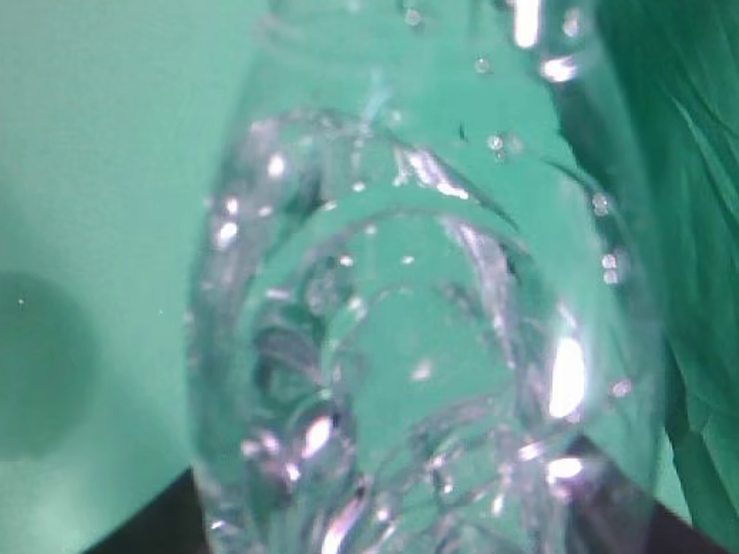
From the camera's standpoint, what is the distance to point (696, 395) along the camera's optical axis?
397 mm

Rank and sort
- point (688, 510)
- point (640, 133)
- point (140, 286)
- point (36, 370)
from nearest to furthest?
point (36, 370)
point (140, 286)
point (688, 510)
point (640, 133)

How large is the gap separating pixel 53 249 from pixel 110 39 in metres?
0.07

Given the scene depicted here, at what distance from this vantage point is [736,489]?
38.3 cm

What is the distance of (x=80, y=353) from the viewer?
187 mm

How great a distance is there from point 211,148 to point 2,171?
65 mm

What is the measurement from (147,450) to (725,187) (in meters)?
0.34

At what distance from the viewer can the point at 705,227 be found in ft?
1.28

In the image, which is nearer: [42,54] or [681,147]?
[42,54]

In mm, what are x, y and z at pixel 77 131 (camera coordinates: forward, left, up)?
(205, 84, 42)

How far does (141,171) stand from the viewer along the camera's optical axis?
0.705 feet

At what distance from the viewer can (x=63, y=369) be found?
0.18m

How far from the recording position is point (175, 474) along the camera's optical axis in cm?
19.5

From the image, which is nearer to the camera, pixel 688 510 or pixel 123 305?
pixel 123 305

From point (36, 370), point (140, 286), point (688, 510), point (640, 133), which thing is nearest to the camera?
point (36, 370)

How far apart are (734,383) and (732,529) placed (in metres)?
0.08

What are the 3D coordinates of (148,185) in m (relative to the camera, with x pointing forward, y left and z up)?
(0.215, 0.067, 0.028)

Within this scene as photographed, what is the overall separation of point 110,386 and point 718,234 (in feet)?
1.10

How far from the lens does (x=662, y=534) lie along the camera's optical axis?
76mm

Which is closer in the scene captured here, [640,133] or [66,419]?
[66,419]

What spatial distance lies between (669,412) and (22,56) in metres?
0.37

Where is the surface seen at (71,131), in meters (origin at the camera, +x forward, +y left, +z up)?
(0.204, 0.085, 0.042)

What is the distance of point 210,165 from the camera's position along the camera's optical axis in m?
0.23
